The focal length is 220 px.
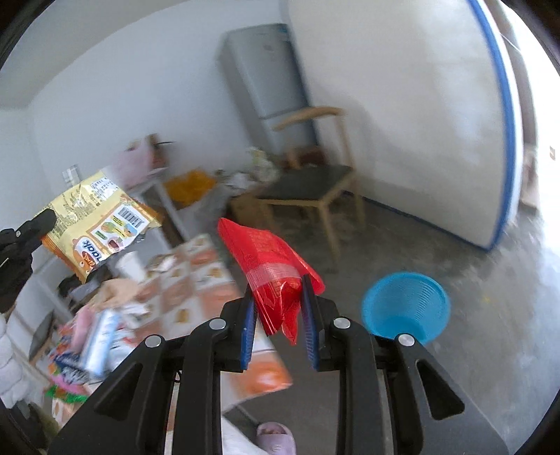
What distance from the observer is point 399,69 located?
0.685m

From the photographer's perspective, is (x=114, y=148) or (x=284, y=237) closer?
(x=284, y=237)

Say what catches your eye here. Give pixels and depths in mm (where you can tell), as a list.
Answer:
- leaning mattress (420, 116): 735 mm
- wooden chair (315, 189): 858 mm
- crumpled red plastic bag (270, 266)
- blue mesh waste basket (406, 308)
- table (196, 266): 516 mm
- pink slipper (277, 438)

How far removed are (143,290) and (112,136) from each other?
2.137 meters

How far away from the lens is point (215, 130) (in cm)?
200.7

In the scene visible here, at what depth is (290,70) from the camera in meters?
1.450

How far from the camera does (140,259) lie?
4.677 feet

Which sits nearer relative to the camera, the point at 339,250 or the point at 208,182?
the point at 339,250

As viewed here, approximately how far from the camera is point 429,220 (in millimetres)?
958

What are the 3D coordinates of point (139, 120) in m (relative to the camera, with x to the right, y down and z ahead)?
(-1.438, -1.158, 1.685)

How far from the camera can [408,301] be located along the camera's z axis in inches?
22.85

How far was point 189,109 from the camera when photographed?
1834 millimetres

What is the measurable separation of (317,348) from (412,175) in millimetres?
1182

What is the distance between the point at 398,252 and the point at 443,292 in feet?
1.632

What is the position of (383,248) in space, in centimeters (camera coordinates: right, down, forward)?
(53.1, 8.7, 98.6)

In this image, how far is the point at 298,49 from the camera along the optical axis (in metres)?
1.241

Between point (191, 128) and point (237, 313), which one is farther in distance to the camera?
point (191, 128)

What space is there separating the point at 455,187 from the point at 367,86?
71.4cm
